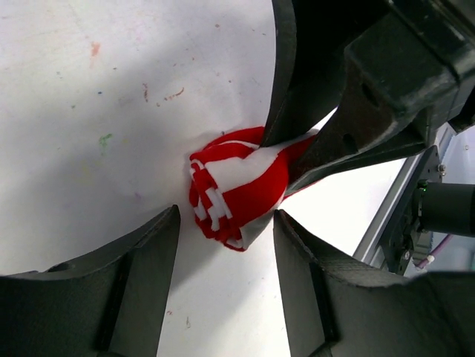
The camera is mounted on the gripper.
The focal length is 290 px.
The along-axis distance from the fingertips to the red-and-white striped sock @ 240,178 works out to 0.7 centimetres.
